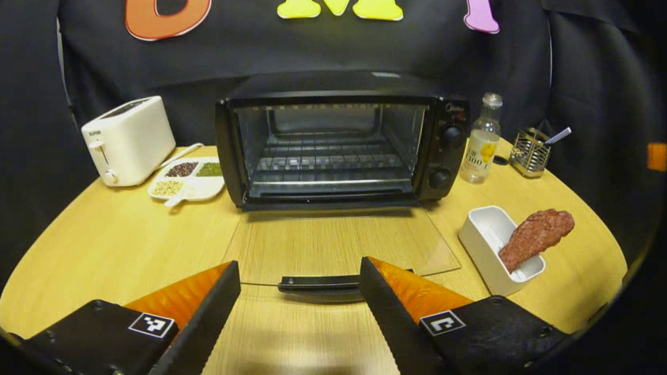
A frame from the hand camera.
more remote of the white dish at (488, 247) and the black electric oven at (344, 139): the black electric oven
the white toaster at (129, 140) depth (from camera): 34.1 cm
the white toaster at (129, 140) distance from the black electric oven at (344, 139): 42.3 cm
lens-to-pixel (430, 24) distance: 52.6 cm
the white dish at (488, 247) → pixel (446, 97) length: 21.7 cm
